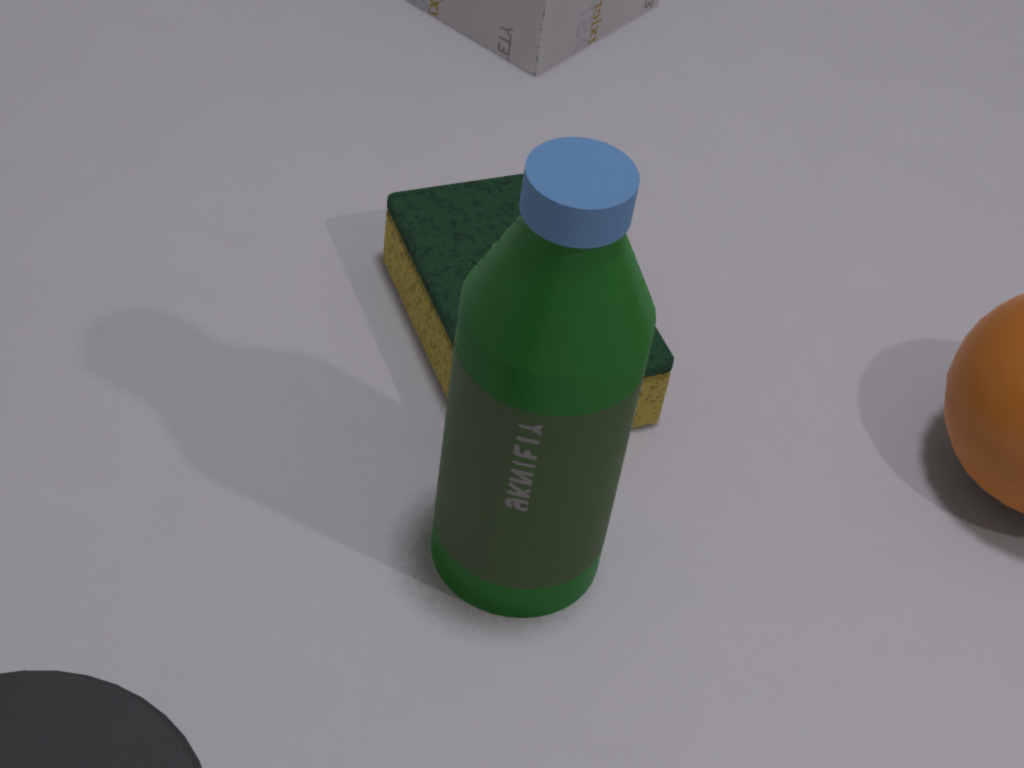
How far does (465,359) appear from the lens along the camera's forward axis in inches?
17.90

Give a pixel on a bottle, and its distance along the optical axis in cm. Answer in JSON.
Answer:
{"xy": [544, 387], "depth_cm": 44.1}

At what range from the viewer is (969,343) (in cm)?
55.1

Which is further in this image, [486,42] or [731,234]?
[486,42]

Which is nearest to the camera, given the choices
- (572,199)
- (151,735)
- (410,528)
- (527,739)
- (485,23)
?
(151,735)

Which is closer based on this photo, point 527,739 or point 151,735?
point 151,735

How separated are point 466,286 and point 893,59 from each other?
0.384 meters

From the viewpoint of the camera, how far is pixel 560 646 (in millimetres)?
509

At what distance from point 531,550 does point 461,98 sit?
10.86 inches

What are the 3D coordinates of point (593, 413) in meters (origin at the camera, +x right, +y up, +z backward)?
(0.022, -0.008, -0.451)

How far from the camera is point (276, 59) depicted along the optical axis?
2.325ft

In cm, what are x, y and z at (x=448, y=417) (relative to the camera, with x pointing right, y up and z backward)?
(-1.9, -1.0, -48.1)

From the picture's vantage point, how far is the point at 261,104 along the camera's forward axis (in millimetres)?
685

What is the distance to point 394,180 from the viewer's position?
66.0 centimetres

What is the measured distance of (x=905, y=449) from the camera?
585 mm

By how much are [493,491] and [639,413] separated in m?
0.109

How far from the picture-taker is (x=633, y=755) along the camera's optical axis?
1.588ft

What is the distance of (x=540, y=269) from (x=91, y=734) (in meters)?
0.164
